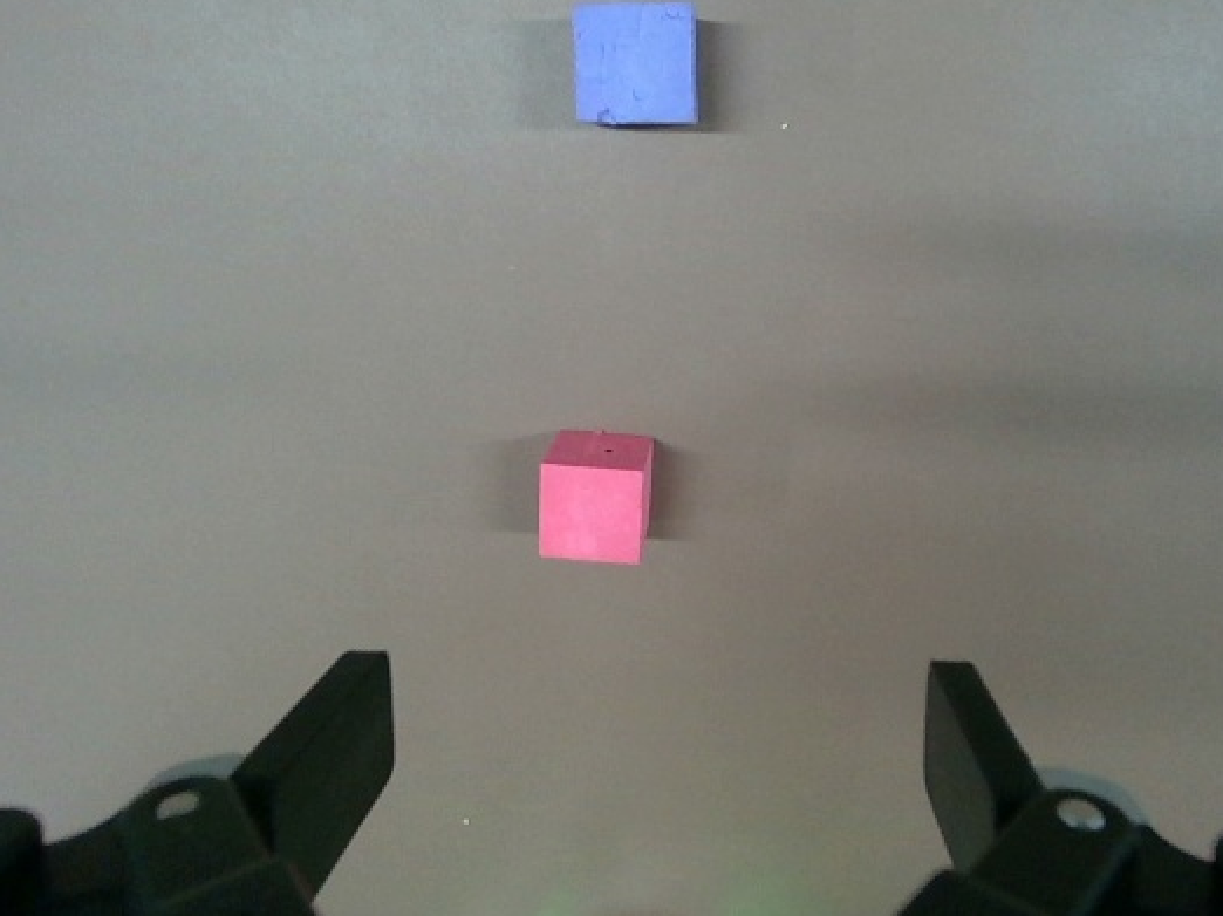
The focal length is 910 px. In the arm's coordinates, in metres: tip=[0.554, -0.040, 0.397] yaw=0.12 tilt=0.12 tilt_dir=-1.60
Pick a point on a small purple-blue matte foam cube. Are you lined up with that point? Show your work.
Small purple-blue matte foam cube: pixel (633, 48)
Going straight down, the gripper lands at: (712, 333)
Gap right in the image ≈ -0.036 m
Gap up in the image ≈ 0.159 m
Image right, in the arm's axes = (cos(yaw), sin(yaw)) = (cos(0.12), sin(0.12)) = (0.993, 0.120)
Image up, in the arm's axes = (-sin(yaw), cos(yaw)) = (-0.120, 0.993)
Move = gap right × image right + gap up × image up = -0.036 × (0.993, 0.120) + 0.159 × (-0.120, 0.993) = (-0.055, 0.154) m
Target = tip + move = (0.554, -0.040) + (-0.055, 0.154) = (0.499, 0.114) m
Length of the move = √((-0.055)² + 0.154²) = 0.164 m
Lined up (within 0.02 m)? 0.164 ≥ 0.02, so no
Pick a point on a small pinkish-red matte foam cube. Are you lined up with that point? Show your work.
Small pinkish-red matte foam cube: pixel (598, 474)
Going straight down, the gripper lands at: (712, 333)
Gap right in the image ≈ -0.065 m
Gap up in the image ≈ -0.072 m
Image right, in the arm's axes = (cos(yaw), sin(yaw)) = (cos(0.12), sin(0.12)) = (0.993, 0.120)
Image up, in the arm's axes = (-sin(yaw), cos(yaw)) = (-0.120, 0.993)
Move = gap right × image right + gap up × image up = -0.065 × (0.993, 0.120) + (-0.072) × (-0.120, 0.993) = (-0.056, -0.079) m
Target = tip + move = (0.554, -0.040) + (-0.056, -0.079) = (0.498, -0.119) m
Length of the move = √((-0.056)² + (-0.079)²) = 0.097 m
Lined up (within 0.02 m)? 0.097 ≥ 0.02, so no
